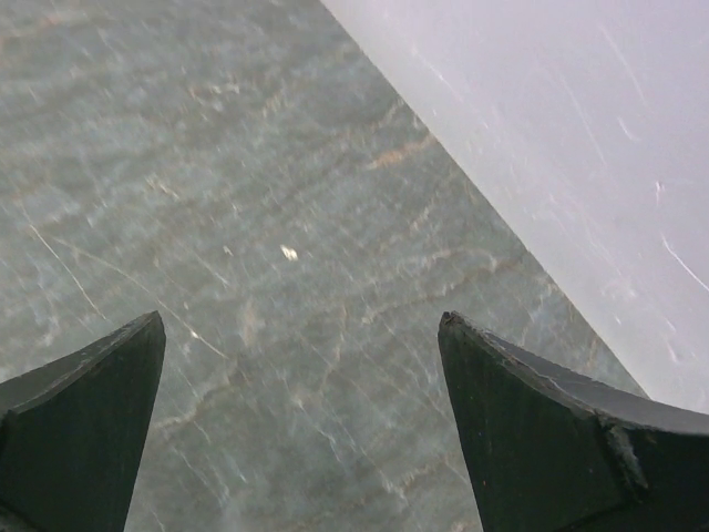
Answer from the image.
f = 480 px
I want to know how far the surface at (356, 176) is from the surface at (520, 78). -> Looks like 13.2 cm.
What depth does the camera see the surface at (74, 478) at? -> About 8.6 cm.
Is the surface at (603, 102) farther from the camera than the surface at (425, 463), or is it the other way around? -> the surface at (603, 102)
I'm trying to tell which is farther from the camera, the surface at (401, 205) or the surface at (511, 183). -> I'd go with the surface at (511, 183).
How far back from the lens is the surface at (520, 78)? -> The camera is 33.6 cm from the surface at (520, 78).
Find the depth of the surface at (356, 176). -> The depth is 31.7 cm.
In three-dimensional space, how far apart are the surface at (74, 478) and the surface at (511, 183)? -> Somewhere around 33.9 cm.
Not the pixel distance, the real one: how far is the surface at (401, 205) from the surface at (603, 102)? -> Roughly 13.0 cm.
